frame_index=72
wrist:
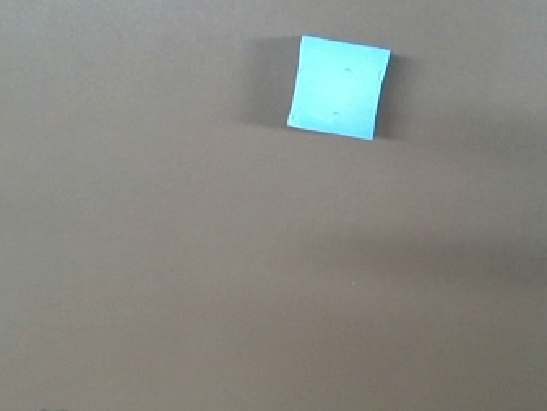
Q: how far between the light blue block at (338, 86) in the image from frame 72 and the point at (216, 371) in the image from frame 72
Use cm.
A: 27.4 centimetres
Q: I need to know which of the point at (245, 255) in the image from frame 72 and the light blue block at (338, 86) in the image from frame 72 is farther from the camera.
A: the point at (245, 255) in the image from frame 72
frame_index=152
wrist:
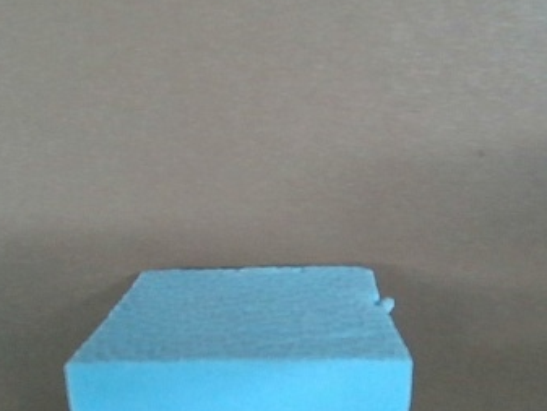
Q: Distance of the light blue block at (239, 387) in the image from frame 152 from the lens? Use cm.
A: 10.6 centimetres
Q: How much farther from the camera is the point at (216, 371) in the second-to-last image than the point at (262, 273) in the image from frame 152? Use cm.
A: 39.3 centimetres
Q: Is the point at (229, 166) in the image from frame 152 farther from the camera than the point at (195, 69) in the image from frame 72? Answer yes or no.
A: no
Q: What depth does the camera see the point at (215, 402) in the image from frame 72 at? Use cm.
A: 55.8 centimetres
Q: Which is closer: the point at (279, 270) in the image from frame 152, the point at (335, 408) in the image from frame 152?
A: the point at (335, 408) in the image from frame 152
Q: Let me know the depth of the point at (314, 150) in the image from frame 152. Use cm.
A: 16.4 centimetres
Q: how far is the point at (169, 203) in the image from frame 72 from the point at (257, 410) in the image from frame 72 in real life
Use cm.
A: 20.1 centimetres
